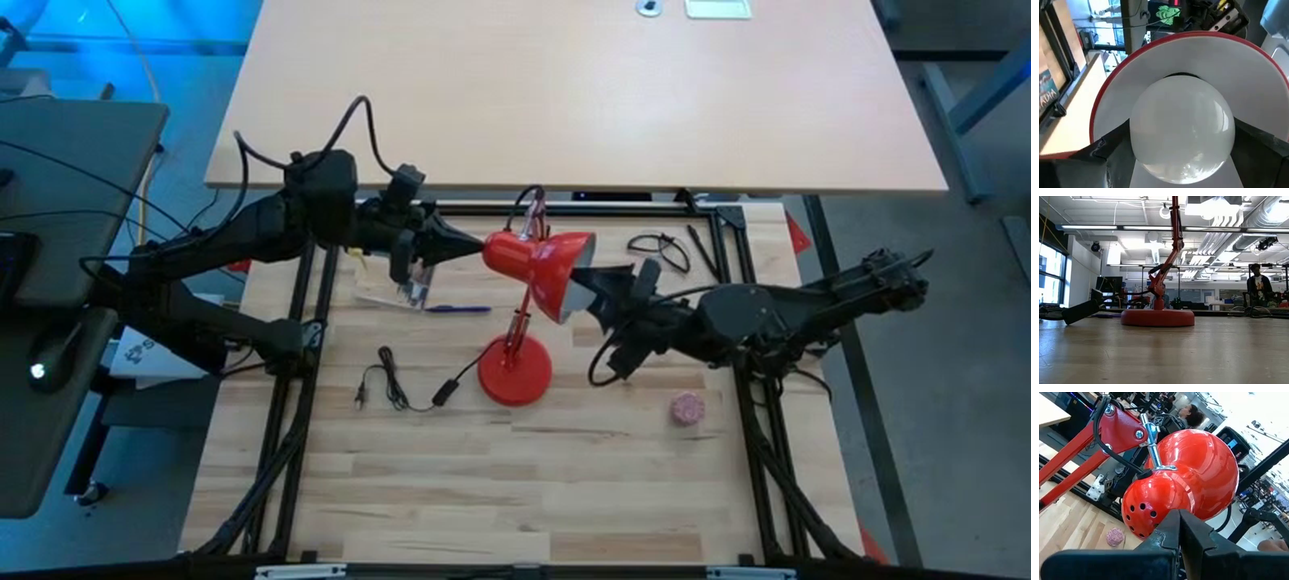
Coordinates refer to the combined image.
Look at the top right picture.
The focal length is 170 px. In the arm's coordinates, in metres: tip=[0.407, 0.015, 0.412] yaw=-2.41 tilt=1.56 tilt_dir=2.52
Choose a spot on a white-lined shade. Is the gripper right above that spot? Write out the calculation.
White-lined shade: at (1268, 86)
Spot straight below the gripper: (1183, 123)
Gap right in the picture ≈ 0.026 m
Gap up in the picture ≈ -0.005 m (measured parallel to the ground, though from here the point appears above the landing spot)
Picture right, in the arm's axes = (cos(yaw), sin(yaw)) = (cos(-2.41), sin(-2.41)) = (-0.744, -0.668)
Picture up, in the arm's axes = (-sin(yaw), cos(yaw)) = (0.668, -0.744)
Move = gap right · picture right + gap up · picture up = 0.026 · (-0.744, -0.668) + (-0.005) · (0.668, -0.744) = (-0.023, -0.014) m
Target = tip + move = (0.407, 0.015) + (-0.023, -0.014) = (0.384, 0.001) m
Length of the move = √((-0.023)² + (-0.014)²) = 0.027 m
Lined up (within 0.02 m)? 0.027 ≥ 0.02, so no
